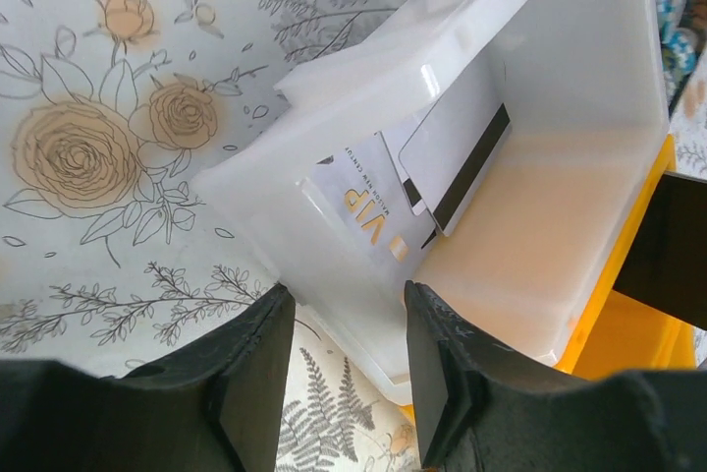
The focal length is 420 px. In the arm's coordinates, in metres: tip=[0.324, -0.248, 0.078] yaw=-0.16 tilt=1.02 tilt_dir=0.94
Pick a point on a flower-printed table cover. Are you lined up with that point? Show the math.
Flower-printed table cover: at (108, 93)
Spot straight below the gripper: (351, 293)
Error right in the picture ≈ -0.069 m
Error up in the picture ≈ 0.073 m
Picture right, in the arm's axes = (cos(yaw), sin(yaw)) = (cos(-0.16), sin(-0.16)) = (0.987, -0.159)
Picture up, in the arm's axes = (-sin(yaw), cos(yaw)) = (0.159, 0.987)
Move = error right × picture right + error up × picture up = -0.069 × (0.987, -0.159) + 0.073 × (0.159, 0.987) = (-0.056, 0.083) m
Target = tip + move = (0.324, -0.248) + (-0.056, 0.083) = (0.268, -0.165) m
Length of the move = √((-0.056)² + 0.083²) = 0.100 m
Lined up (within 0.02 m)? 0.100 ≥ 0.02, so no
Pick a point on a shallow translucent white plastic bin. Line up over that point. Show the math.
Shallow translucent white plastic bin: at (571, 51)
Spot straight below the gripper: (351, 293)
Error right in the picture ≈ 0.112 m
Error up in the picture ≈ 0.107 m
Picture right, in the arm's axes = (cos(yaw), sin(yaw)) = (cos(-0.16), sin(-0.16)) = (0.987, -0.159)
Picture up, in the arm's axes = (-sin(yaw), cos(yaw)) = (0.159, 0.987)
Move = error right × picture right + error up × picture up = 0.112 × (0.987, -0.159) + 0.107 × (0.159, 0.987) = (0.128, 0.088) m
Target = tip + move = (0.324, -0.248) + (0.128, 0.088) = (0.452, -0.160) m
Length of the move = √(0.128² + 0.088²) = 0.155 m
Lined up before moving (within 0.02 m)? 0.155 ≥ 0.02, so no
